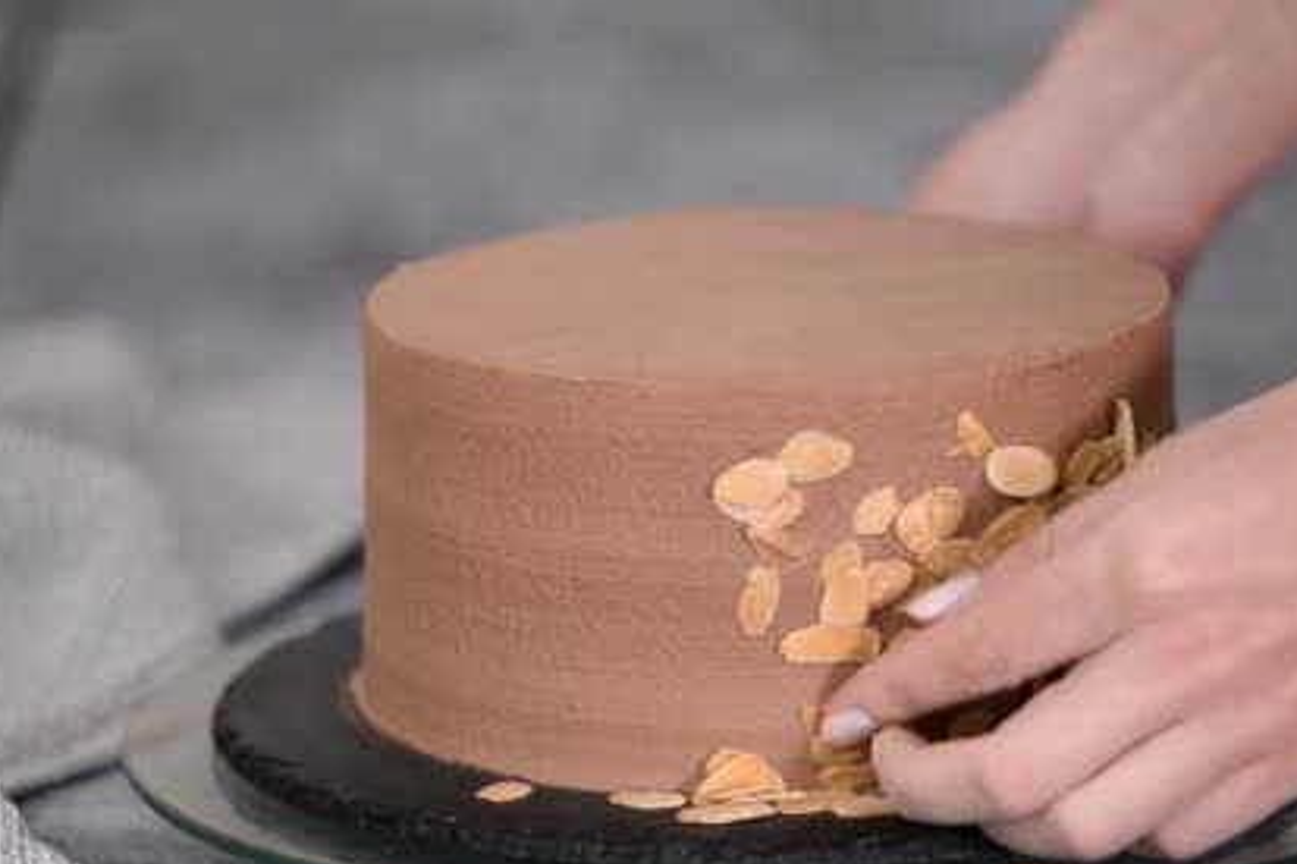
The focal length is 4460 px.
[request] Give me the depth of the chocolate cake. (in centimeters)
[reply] That's 97.3 cm.
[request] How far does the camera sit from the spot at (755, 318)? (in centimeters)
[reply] Roughly 101.4 cm from the viewpoint.
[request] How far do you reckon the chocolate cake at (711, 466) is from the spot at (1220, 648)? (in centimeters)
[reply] ~12.2 cm
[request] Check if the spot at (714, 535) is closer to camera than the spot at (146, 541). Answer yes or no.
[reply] yes
